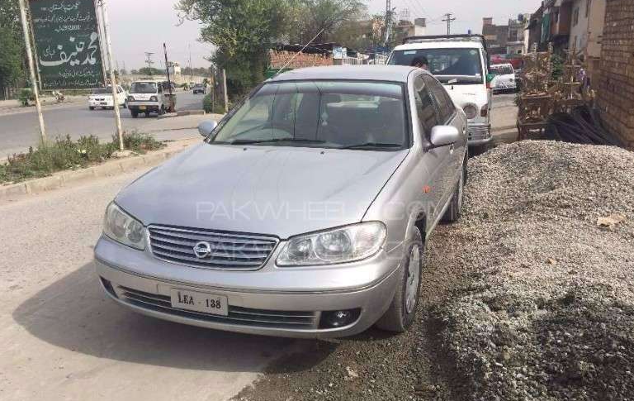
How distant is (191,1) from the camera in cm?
2759

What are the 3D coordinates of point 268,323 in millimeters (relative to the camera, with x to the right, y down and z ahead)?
(-253, 644, 2764)

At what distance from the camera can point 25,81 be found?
140 ft

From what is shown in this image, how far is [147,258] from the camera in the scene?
288cm

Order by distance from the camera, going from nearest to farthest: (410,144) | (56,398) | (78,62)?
(56,398) → (410,144) → (78,62)

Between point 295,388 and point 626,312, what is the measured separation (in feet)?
6.28

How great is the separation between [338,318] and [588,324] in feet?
4.51

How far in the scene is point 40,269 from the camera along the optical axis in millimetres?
4501

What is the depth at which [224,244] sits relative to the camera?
8.92 ft

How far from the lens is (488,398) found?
252 cm

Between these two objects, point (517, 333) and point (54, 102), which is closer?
point (517, 333)

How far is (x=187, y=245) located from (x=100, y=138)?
13.5 meters

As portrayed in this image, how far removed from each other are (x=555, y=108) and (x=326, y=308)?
9045 mm

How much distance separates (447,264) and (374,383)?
1.81 metres

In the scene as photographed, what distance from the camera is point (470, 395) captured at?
8.52 ft

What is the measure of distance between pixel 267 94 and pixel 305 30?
4726cm

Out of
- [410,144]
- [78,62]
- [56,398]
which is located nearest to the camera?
[56,398]

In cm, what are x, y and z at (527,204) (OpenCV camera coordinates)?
(219, 4, 550)

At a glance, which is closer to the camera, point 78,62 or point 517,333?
point 517,333

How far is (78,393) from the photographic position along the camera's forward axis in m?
2.78

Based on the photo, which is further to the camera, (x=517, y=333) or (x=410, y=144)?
(x=410, y=144)

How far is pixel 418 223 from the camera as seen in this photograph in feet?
11.4

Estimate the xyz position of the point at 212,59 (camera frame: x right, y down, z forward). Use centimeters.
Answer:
(-534, -717, 2706)
